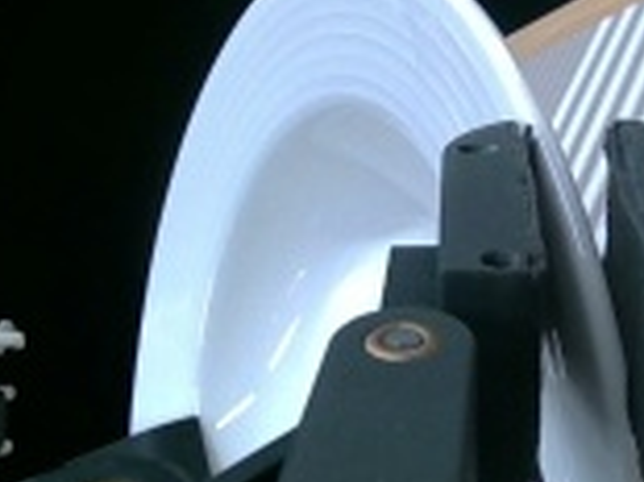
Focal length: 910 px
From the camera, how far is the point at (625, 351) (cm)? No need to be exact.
Approximately 8 centimeters.
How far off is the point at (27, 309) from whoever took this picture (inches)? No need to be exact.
Approximately 50 inches.
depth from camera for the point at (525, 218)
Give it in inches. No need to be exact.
Approximately 3 inches.
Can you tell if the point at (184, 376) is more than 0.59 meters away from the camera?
No.
